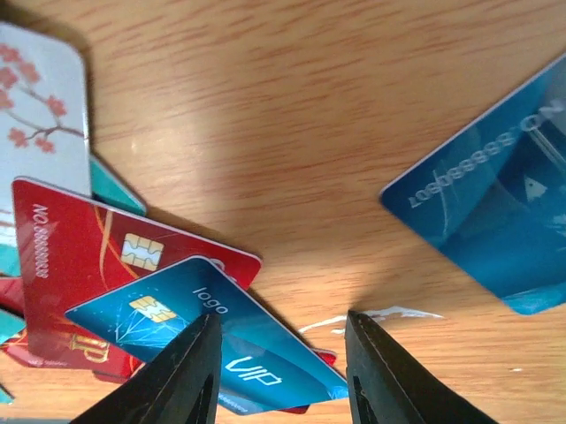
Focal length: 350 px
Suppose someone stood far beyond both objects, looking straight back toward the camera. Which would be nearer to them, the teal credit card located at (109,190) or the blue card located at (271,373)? the blue card
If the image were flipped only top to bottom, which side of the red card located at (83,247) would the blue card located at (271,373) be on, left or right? right
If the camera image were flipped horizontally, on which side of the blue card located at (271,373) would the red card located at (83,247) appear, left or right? right
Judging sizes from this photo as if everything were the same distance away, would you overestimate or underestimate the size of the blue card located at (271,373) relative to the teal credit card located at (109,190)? underestimate
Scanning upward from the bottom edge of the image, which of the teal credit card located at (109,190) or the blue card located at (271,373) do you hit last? the teal credit card
